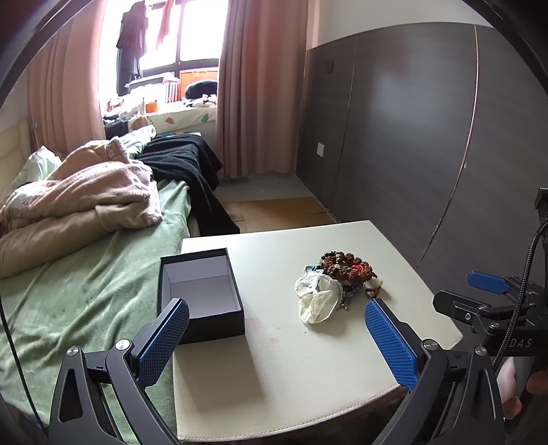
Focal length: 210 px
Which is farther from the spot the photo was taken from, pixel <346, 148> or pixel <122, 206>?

pixel <346, 148>

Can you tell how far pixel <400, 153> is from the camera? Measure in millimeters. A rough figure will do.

about 707 mm

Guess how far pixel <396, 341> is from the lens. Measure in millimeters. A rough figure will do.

about 71 mm

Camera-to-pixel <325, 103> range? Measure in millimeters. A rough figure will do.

about 1180 mm

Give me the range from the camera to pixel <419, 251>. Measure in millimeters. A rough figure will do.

about 687 mm

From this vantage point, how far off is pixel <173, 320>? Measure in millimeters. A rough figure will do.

about 87 mm

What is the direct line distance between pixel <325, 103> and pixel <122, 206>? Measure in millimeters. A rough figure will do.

about 1332 mm

